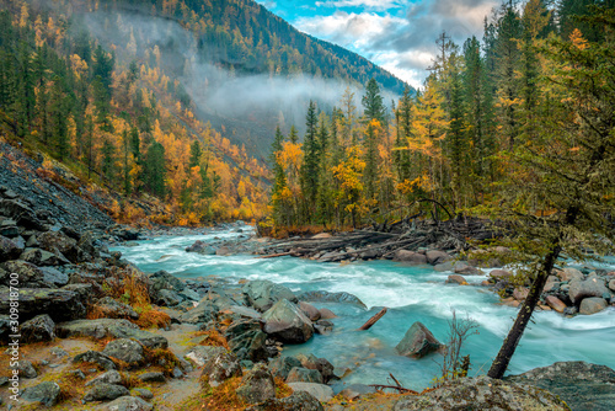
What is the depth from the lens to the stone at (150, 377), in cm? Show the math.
Opposite edges: (137, 376), (165, 376)
Real size across the view ~ 37.1 cm
Size in the image = 165 - 137 = 28 px
Focal length ~ 290 px
Distance = focal length * real size / size in the image = 290 * 37.1 / 28 = 384.2 cm
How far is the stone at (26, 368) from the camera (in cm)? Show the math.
Opposite edges: (17, 369), (36, 369)
Real size across the view ~ 21.9 cm
Size in the image = 36 - 17 = 19 px
Distance = focal length * real size / size in the image = 290 * 21.9 / 19 = 334.3 cm
